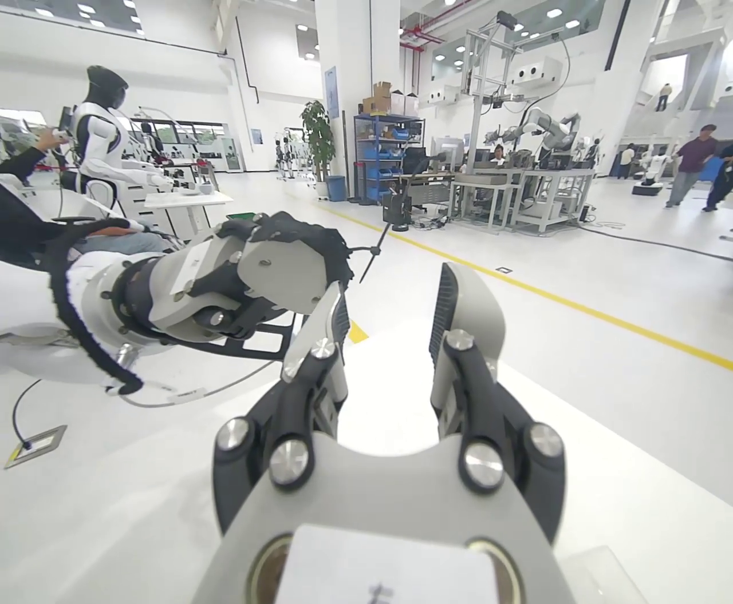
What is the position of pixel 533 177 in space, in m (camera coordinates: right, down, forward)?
(1.996, -1.444, 3.505)

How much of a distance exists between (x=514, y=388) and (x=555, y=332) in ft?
4.87

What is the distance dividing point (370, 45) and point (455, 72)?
238.1cm

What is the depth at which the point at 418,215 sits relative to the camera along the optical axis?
13.762ft

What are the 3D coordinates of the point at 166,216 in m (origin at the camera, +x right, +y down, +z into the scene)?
(-2.197, -0.652, 2.525)

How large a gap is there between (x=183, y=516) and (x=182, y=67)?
7.30 meters

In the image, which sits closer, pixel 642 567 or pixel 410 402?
pixel 642 567

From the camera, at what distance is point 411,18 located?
5587 millimetres

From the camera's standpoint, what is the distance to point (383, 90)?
4330 mm

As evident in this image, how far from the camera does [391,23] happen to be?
4231mm

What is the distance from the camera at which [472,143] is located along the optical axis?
394.4cm

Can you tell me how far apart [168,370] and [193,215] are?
5.353ft

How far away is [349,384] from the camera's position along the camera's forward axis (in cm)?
40.7

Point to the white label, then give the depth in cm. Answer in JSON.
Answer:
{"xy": [389, 565], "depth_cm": 4.3}

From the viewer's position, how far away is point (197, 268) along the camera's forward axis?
15.1 cm

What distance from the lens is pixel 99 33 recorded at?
13.648 feet

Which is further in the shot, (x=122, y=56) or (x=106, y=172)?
(x=122, y=56)
